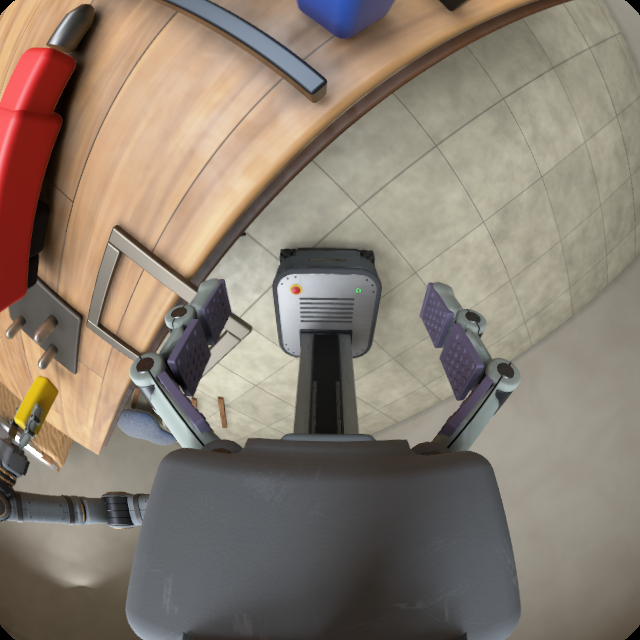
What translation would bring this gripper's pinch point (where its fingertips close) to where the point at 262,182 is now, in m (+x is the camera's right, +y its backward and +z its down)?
(-0.053, -0.064, -0.105)

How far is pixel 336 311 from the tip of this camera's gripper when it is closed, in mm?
907

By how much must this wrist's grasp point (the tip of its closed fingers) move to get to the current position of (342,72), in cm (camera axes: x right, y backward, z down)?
(1.4, -0.2, -17.7)

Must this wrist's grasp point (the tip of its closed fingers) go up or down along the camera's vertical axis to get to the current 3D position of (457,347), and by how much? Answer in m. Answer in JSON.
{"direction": "down", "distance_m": 0.024}

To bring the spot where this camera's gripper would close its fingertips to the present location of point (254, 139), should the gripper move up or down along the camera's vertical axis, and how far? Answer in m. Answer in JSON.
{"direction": "up", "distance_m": 0.134}

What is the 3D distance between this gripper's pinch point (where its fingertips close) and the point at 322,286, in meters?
0.840

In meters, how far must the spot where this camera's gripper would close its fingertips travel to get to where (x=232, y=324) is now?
0.182

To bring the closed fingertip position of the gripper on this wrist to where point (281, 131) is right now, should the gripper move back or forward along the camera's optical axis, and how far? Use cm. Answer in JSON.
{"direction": "forward", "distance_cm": 3.5}

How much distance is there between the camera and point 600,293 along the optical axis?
1.180m

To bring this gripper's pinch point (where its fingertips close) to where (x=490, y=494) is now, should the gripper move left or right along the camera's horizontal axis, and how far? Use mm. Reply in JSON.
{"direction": "right", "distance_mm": 31}

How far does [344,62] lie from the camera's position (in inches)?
5.34

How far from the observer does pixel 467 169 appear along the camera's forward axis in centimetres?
87.1

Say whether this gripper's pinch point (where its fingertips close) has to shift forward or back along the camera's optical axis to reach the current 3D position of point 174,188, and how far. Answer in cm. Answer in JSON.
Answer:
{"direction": "forward", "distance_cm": 6.0}

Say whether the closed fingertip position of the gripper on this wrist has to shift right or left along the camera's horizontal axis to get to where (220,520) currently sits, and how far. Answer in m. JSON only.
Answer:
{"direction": "left", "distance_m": 0.021}

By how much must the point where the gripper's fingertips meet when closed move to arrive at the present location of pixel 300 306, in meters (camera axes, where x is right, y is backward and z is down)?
(-0.079, -0.892, -0.040)

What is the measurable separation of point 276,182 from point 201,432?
25.9 centimetres

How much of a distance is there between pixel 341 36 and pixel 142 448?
3293 mm

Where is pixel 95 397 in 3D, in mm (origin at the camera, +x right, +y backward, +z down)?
(-530, -453, 183)

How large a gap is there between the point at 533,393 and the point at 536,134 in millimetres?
1542

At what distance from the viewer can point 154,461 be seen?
224.1 cm
